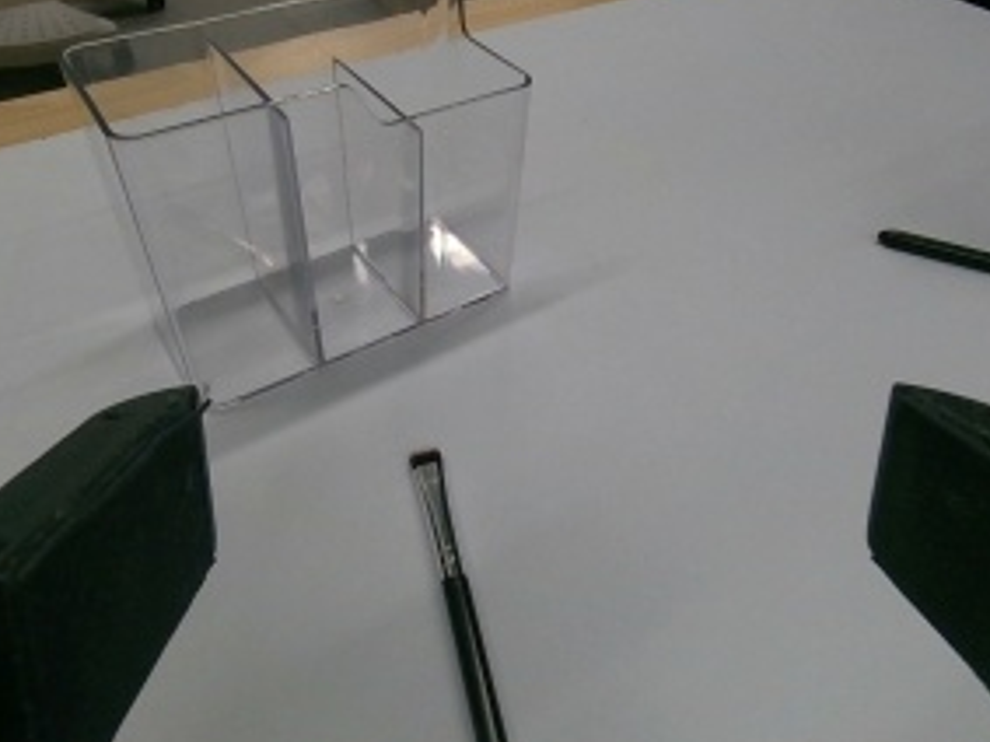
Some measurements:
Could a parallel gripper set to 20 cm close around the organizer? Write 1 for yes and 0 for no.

1

